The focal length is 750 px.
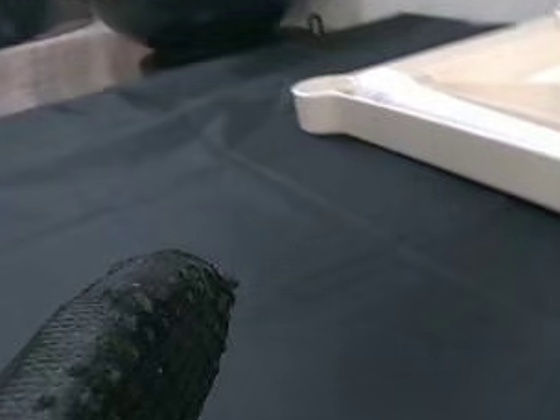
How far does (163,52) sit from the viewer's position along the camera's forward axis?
3.738ft

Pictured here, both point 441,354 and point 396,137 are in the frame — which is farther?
point 396,137

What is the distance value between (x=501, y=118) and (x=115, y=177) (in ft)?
0.957

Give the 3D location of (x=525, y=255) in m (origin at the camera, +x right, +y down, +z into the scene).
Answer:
(0.129, 0.023, 0.377)

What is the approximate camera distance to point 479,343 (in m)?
0.314

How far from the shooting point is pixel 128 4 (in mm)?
1065

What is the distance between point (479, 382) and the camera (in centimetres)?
29.1

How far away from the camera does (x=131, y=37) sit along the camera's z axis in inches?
44.52

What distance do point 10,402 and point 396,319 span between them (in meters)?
0.291

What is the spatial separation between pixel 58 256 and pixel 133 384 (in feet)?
1.372

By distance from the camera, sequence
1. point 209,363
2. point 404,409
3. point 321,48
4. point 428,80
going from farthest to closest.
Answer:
point 321,48 → point 428,80 → point 404,409 → point 209,363

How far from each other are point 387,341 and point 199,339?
0.248 meters

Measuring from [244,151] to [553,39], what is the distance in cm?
31.6

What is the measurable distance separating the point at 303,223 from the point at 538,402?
215 mm

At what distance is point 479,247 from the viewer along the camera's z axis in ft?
1.287

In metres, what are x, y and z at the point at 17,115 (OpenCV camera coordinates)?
(-0.266, -0.099, 0.823)

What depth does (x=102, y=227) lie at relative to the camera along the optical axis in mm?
506

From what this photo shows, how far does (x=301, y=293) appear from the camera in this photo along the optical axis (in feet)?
1.256

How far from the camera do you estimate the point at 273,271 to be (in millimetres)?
409

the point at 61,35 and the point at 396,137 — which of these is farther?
the point at 61,35

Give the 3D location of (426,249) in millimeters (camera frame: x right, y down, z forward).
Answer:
(80, 21, 402)

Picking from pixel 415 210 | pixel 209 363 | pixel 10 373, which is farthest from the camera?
pixel 415 210
